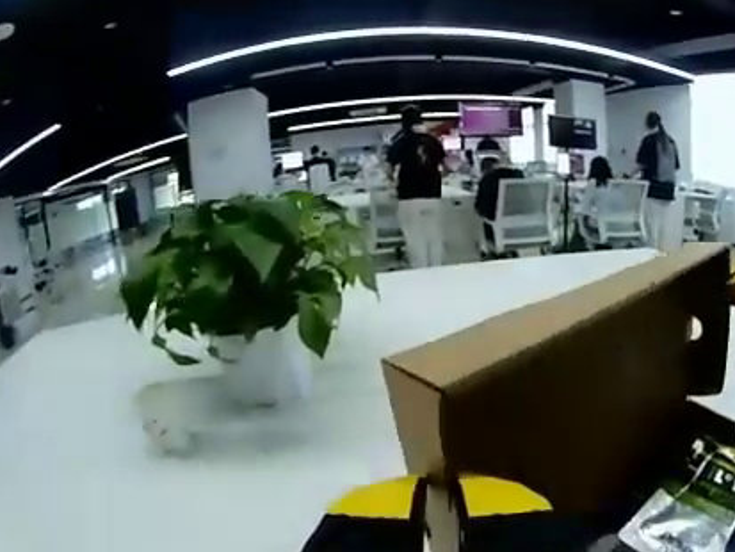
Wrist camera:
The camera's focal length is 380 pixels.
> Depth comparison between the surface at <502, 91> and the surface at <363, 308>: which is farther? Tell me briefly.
That would be the surface at <502, 91>.
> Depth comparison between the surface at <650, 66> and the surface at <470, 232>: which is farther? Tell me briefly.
That would be the surface at <650, 66>.
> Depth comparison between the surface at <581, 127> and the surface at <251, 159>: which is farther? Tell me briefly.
That would be the surface at <251, 159>.
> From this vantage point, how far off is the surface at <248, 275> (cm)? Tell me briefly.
Looks like 42 centimetres.
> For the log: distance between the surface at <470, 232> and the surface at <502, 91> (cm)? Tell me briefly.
I'd say 441 centimetres.
